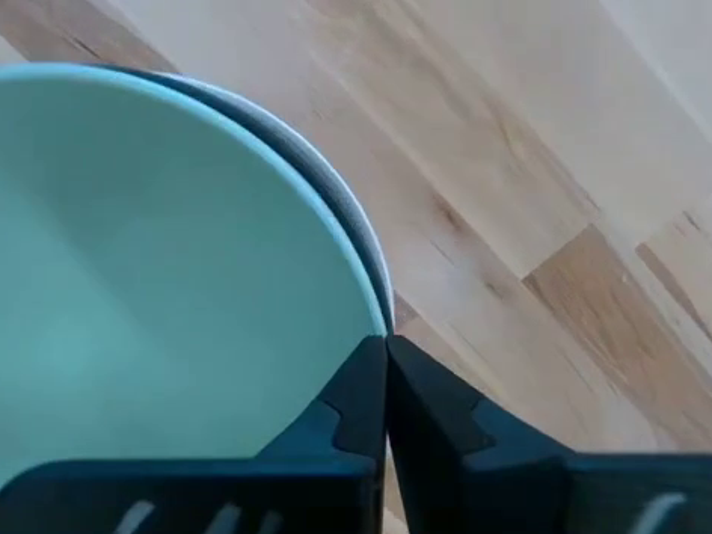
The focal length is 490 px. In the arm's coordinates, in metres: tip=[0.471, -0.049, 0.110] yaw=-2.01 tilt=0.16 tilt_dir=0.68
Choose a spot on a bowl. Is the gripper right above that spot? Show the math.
Bowl: pixel (116, 306)
Going straight down, the gripper lands at: (404, 239)
Error right in the image ≈ -0.095 m
Error up in the image ≈ -0.010 m
Image right, in the arm's axes = (cos(yaw), sin(yaw)) = (cos(-2.01), sin(-2.01)) = (-0.425, -0.905)
Image up, in the arm's axes = (-sin(yaw), cos(yaw)) = (0.905, -0.425)
Move = error right × image right + error up × image up = -0.095 × (-0.425, -0.905) + (-0.010) × (0.905, -0.425) = (0.031, 0.090) m
New position = tip + move = (0.471, -0.049) + (0.031, 0.090) = (0.502, 0.041) m
Distance to move = √(0.031² + 0.090²) = 0.095 m
Lined up (within 0.02 m)? 0.095 ≥ 0.02, so no
